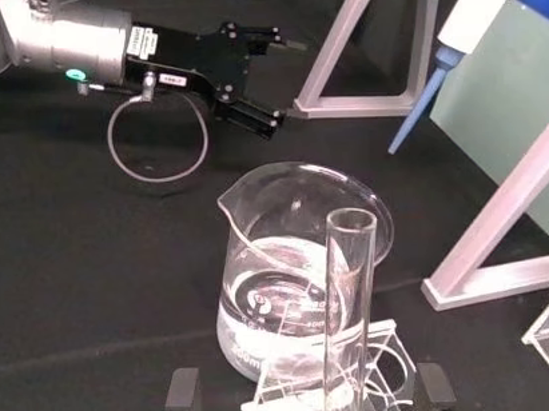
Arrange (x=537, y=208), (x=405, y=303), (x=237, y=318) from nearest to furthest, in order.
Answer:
1. (x=237, y=318)
2. (x=405, y=303)
3. (x=537, y=208)

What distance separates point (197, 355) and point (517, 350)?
24.4 cm

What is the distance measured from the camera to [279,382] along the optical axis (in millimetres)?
317

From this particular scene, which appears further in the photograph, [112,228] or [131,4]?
[131,4]

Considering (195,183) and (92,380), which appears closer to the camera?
(92,380)

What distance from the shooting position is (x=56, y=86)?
56.2cm

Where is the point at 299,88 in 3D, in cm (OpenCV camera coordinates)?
(3.1, -14.3, 65.1)

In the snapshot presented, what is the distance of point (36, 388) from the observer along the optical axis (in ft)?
1.023

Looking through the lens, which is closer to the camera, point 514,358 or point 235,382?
point 235,382

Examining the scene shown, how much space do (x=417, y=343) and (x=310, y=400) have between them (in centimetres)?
11.0

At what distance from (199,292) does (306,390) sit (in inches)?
4.41

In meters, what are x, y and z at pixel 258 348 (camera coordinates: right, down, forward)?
(-0.009, 0.085, 0.311)

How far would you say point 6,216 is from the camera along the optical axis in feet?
1.353

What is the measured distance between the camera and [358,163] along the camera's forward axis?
0.557 meters

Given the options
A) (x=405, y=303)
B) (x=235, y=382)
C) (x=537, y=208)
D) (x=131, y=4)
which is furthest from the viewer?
(x=537, y=208)

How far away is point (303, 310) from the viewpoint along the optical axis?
285mm

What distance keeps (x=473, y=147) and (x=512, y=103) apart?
11.8 centimetres

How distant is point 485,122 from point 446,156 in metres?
0.424

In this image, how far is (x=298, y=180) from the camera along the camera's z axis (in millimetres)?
330

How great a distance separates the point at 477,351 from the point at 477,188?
8.62 inches

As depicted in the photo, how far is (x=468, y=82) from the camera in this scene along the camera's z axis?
0.985 m

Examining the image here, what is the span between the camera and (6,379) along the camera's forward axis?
31.3 cm

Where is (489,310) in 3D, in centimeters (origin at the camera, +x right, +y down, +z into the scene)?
(17.5, 8.5, 42.7)
